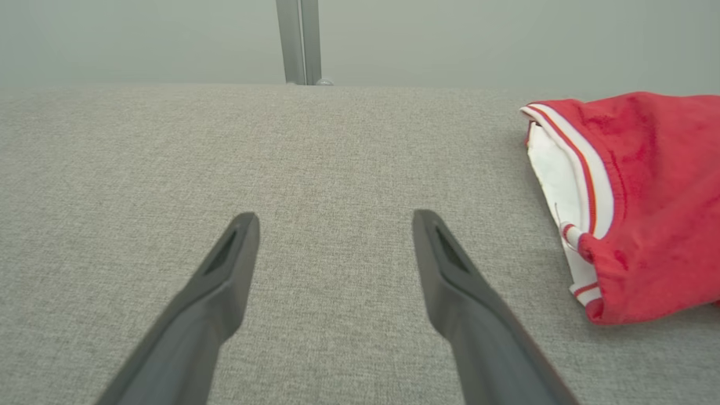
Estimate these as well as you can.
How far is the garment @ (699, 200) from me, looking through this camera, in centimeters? Roughly 19 centimeters from the viewpoint.
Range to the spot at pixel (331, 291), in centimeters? It's roughly 20 centimeters from the lens.
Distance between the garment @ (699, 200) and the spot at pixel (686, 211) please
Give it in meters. It's about 0.01 meters.
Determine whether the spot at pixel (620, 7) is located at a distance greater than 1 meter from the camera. no
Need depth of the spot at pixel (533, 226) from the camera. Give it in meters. It's roughly 0.25 meters from the lens.
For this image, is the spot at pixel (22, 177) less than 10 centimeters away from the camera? no
